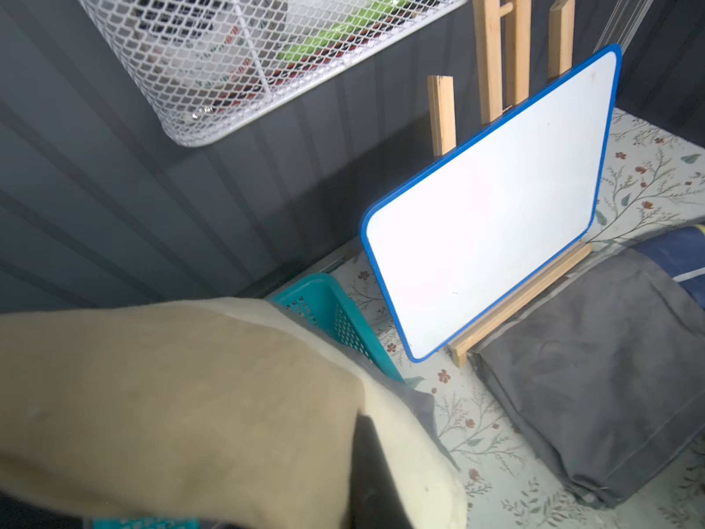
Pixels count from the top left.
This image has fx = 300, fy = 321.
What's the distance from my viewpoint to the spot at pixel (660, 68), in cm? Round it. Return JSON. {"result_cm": 57}
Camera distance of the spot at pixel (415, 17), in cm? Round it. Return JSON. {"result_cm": 21}
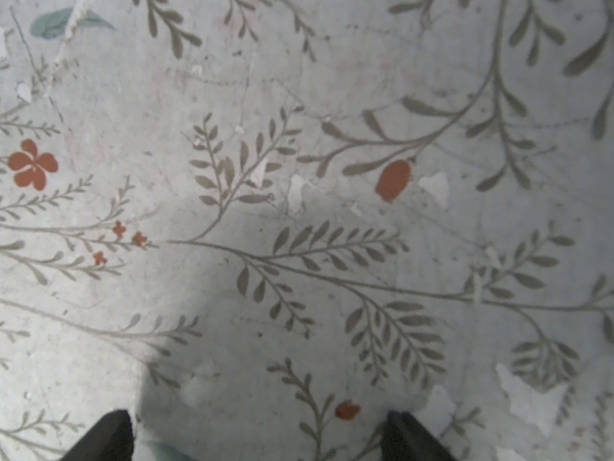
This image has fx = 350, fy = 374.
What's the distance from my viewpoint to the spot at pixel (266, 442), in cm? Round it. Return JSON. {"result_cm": 10}
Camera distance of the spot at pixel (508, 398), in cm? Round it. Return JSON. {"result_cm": 10}
